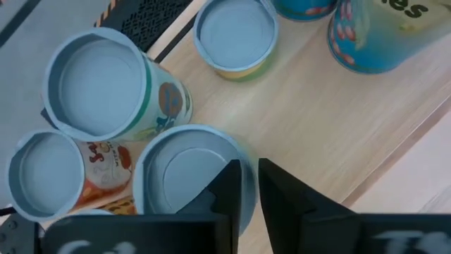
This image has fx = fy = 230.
**Question:** Approach-axis distance from fingertips to the orange label seen at (x=96, y=189), please. In inches, please. Return JSON.
**Answer:** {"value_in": 1.7}

**Question:** what correction lines the end effector up with the orange label seen at (x=96, y=189)? horizontal and vertical
In inches, please. Return JSON. Use signs: + is left and up.
**Answer:** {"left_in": 4.1, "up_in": -1.6}

